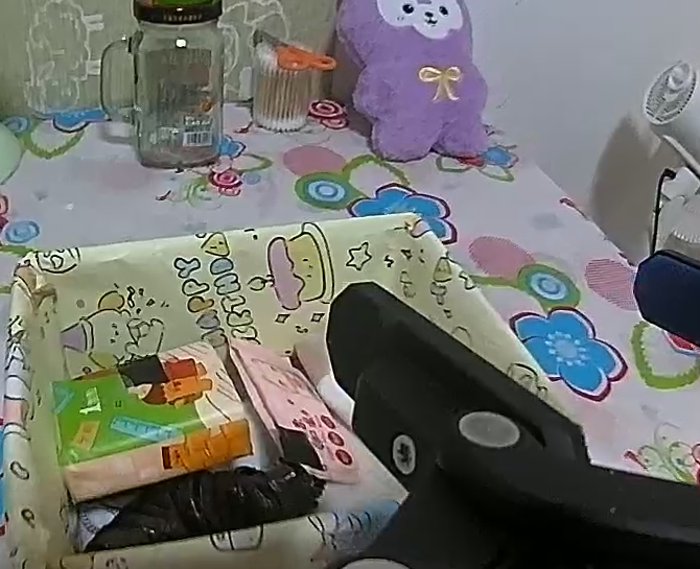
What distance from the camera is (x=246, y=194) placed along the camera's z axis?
0.50 meters

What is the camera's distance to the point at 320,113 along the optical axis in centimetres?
64.8

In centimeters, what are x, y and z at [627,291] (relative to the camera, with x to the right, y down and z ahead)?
(21.7, 1.0, 46.8)

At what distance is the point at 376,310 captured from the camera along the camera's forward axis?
10.1cm

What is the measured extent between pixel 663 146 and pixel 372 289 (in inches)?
36.41

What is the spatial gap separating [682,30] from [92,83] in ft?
2.69

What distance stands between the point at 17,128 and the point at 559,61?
0.65 m

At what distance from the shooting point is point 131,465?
8.65 inches

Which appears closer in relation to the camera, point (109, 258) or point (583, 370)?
point (109, 258)

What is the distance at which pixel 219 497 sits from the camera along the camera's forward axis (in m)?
0.23

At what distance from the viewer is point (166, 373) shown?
25.1 centimetres

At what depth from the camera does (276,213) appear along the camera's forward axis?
1.596ft

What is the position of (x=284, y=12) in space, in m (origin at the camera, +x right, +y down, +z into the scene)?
(-0.059, -0.277, 0.613)

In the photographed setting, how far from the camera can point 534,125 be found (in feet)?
2.68

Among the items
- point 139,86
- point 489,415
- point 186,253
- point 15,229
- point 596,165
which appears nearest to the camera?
point 489,415

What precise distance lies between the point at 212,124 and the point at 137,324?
0.875 ft

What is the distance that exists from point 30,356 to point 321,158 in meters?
0.39

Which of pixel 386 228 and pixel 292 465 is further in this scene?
pixel 386 228

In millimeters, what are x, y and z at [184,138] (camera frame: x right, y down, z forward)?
(-133, -119, 501)

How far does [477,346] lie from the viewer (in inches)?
10.74

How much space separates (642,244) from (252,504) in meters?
0.78

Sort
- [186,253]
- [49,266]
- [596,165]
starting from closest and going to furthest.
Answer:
[49,266]
[186,253]
[596,165]

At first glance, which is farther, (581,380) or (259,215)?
(259,215)
